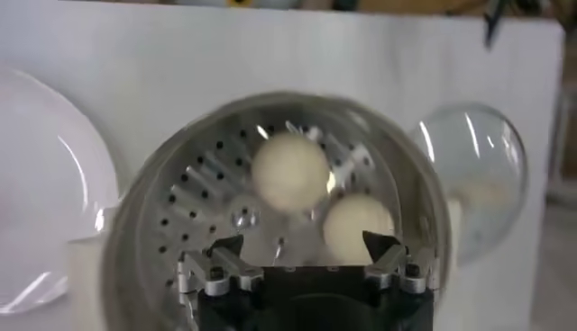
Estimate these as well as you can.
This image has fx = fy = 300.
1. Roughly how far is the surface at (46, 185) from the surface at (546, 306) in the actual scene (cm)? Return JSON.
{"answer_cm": 101.7}
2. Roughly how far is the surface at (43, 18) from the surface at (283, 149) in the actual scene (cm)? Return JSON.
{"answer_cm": 34.6}
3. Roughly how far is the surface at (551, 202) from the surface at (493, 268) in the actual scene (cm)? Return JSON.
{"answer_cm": 91.7}
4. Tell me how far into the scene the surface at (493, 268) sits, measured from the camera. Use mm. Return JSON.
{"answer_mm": 576}
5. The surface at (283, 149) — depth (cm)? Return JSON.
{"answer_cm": 26.8}
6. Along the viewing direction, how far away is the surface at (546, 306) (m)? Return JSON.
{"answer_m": 0.694}
